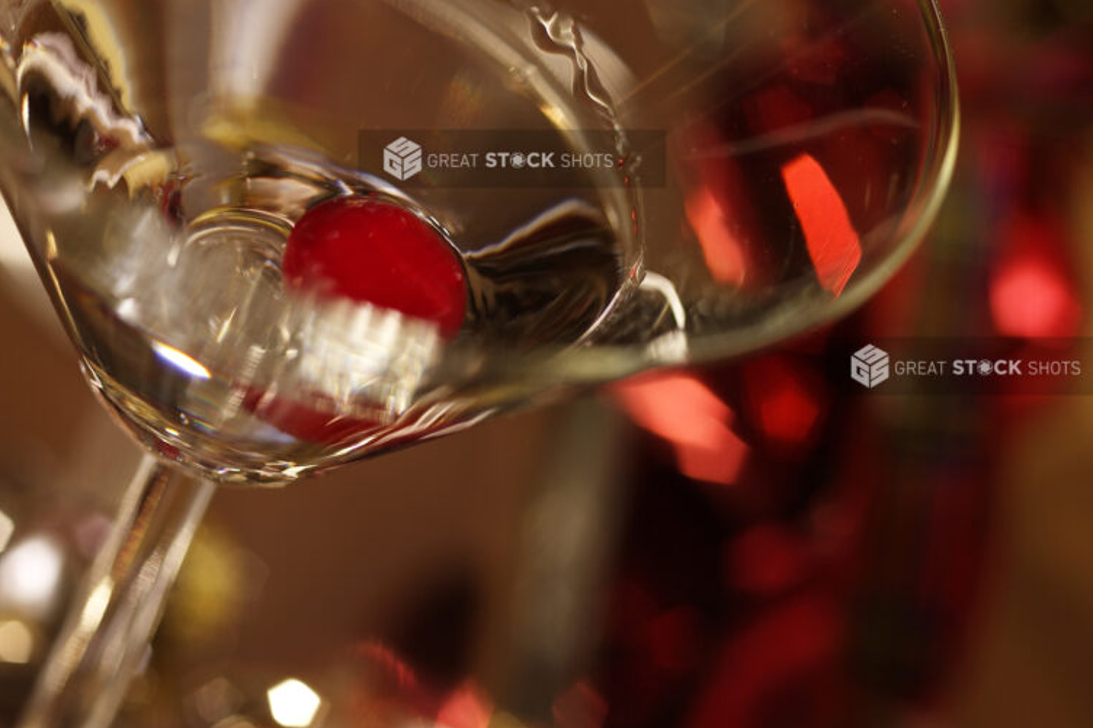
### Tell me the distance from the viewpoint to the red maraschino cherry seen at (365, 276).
Estimated at 220 millimeters.

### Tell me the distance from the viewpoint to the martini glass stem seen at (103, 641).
Estimated at 260 millimeters.

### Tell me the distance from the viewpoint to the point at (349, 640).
Estimated at 292 millimeters.

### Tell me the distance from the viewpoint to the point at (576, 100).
Estimated at 247 millimeters.

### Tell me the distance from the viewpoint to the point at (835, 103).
Estimated at 235 millimeters.

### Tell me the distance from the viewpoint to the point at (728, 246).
Estimated at 231 millimeters.

